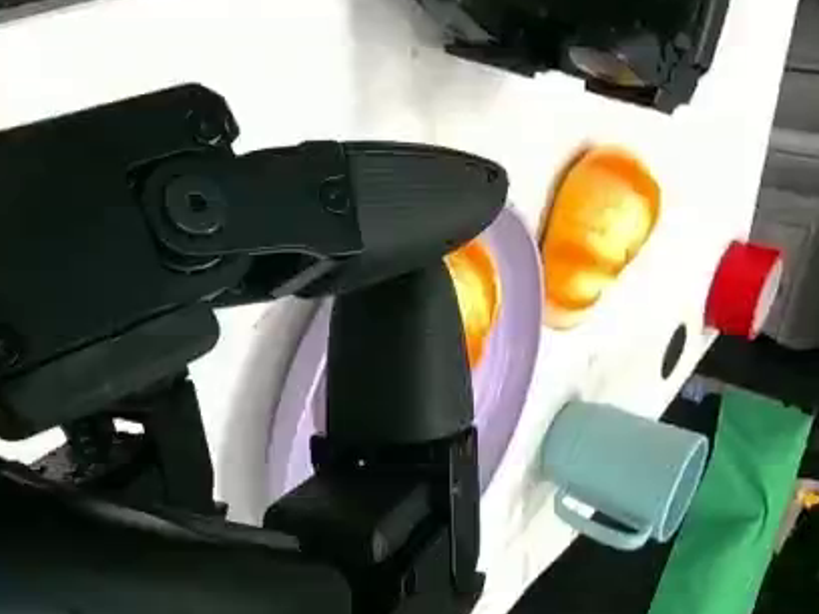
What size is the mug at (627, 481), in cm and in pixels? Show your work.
True size ≈ 11.5 cm
Opposite edges: (542, 453), (688, 502)
Size in the image = √((688 - 542)² + (502 - 453)²) = 154 px
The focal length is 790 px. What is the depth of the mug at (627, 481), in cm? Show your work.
Distance from the camera = focal length · true size / size in the image = 790 · 11.5 / 154 = 59.0 cm
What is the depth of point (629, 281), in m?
0.584
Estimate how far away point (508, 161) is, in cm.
38.6
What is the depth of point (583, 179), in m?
0.429
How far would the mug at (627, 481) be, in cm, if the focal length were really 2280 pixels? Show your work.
Distance from the camera = focal length · true size / size in the image = 2280 · 11.5 / 154 = 170.3 cm
